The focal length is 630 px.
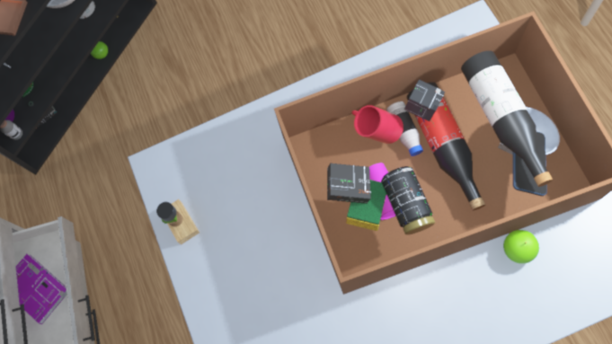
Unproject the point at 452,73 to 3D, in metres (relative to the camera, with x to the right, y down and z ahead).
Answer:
(0.347, -0.235, 1.516)

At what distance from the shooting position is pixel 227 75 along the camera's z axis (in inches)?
94.78

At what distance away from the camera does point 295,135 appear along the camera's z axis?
4.989 ft

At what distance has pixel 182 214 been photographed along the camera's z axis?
1.453 metres

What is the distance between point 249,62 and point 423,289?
132.1 centimetres

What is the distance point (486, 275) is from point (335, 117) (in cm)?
48.8

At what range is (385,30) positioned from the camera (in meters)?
2.410

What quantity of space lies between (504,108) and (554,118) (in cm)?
23.0

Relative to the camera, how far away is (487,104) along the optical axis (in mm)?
1329

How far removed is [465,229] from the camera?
1.416 meters

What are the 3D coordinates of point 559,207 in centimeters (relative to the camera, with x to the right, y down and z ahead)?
(51.1, 7.0, 131.1)

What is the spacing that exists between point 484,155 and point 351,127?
310 mm

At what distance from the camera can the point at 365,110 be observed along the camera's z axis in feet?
4.672

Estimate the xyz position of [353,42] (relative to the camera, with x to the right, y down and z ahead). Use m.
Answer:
(0.181, -0.493, 2.406)

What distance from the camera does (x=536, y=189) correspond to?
1.318m

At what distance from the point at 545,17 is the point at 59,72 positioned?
1804 mm

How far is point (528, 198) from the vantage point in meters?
1.426
